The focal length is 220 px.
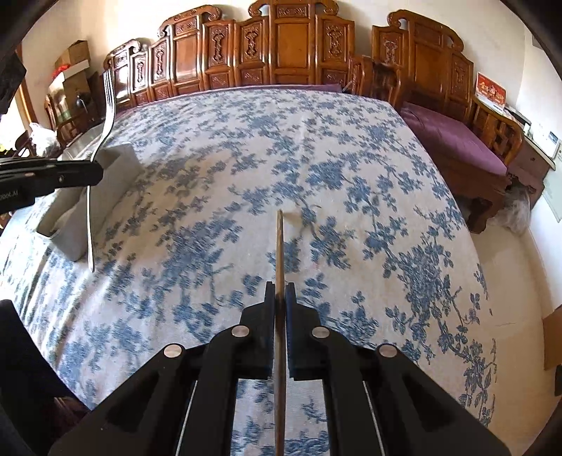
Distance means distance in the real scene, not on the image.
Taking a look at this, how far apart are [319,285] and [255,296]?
54mm

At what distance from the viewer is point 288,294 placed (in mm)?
108

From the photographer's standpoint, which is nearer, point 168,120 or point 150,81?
point 168,120

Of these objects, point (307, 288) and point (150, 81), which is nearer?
point (307, 288)

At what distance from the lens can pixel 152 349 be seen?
0.141m

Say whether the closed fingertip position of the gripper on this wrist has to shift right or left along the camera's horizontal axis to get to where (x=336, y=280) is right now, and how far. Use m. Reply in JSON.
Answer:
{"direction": "right", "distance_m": 0.047}

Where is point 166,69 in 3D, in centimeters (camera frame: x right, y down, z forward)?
(-80.5, -119.3, 103.4)

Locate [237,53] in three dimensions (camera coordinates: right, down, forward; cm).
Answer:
(-25.6, -111.6, 94.4)

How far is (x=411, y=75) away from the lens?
810 millimetres

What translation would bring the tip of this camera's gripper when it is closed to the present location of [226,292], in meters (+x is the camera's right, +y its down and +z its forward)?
(-0.046, 0.010, 0.047)

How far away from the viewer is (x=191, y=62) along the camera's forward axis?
3.287 feet

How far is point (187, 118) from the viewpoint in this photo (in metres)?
0.451

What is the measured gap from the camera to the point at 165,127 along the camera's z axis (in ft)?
1.428

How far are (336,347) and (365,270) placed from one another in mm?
128

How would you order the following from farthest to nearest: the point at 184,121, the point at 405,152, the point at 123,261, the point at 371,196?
the point at 184,121
the point at 405,152
the point at 371,196
the point at 123,261

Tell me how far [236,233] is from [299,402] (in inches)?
6.42

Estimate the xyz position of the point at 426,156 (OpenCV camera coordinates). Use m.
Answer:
(0.271, -0.148, 0.312)

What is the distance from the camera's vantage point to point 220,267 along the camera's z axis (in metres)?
0.191

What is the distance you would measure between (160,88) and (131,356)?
1.723 metres

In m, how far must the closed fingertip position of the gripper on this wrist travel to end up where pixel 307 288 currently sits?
0.052

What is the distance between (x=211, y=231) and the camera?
21.8 centimetres

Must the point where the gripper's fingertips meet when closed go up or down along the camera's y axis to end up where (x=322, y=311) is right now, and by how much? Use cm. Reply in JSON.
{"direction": "down", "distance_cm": 2.3}

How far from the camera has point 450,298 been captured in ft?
0.511

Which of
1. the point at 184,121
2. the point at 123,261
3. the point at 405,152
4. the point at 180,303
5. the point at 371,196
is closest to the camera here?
the point at 180,303

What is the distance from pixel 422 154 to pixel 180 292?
430 mm

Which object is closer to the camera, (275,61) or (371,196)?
(371,196)

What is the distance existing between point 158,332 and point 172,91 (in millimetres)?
1629
